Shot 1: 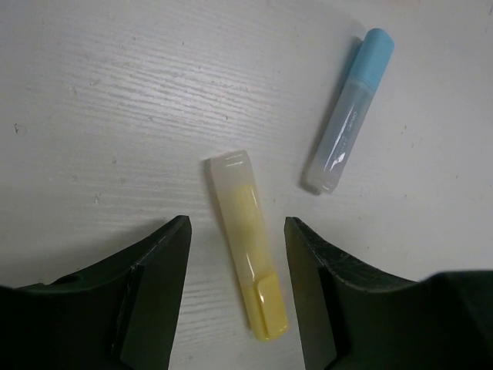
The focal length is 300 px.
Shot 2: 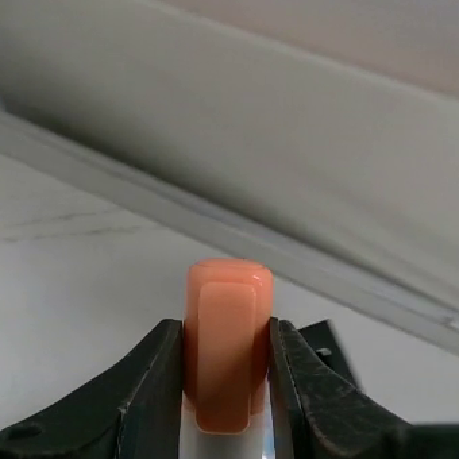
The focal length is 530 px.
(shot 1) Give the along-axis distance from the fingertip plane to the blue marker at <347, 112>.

83 millimeters

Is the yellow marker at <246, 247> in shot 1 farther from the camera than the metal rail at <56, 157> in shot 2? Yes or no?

no

